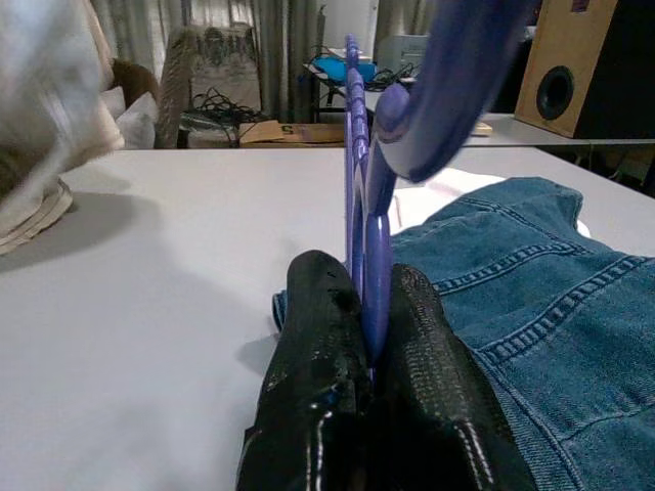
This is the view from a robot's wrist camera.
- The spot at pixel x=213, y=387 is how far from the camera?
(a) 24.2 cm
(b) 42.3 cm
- (a)
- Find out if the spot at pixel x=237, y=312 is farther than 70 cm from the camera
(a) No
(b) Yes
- (a)
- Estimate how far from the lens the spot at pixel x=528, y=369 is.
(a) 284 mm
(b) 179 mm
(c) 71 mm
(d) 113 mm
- (b)
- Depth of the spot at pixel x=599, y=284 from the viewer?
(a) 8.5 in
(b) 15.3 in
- (a)
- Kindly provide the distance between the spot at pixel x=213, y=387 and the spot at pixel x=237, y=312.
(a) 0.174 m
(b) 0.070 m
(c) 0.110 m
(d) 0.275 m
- (b)
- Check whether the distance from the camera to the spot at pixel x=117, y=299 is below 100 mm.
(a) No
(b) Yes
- (a)
